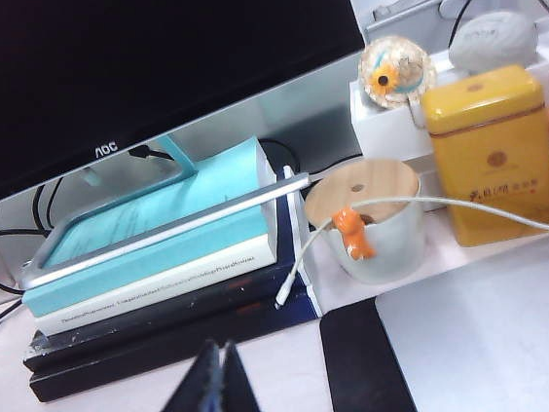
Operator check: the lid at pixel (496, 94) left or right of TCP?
right

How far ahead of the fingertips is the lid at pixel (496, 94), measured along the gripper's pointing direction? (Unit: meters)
0.267

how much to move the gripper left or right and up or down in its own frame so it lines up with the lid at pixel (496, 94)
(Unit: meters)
right by 0.182, down by 0.044

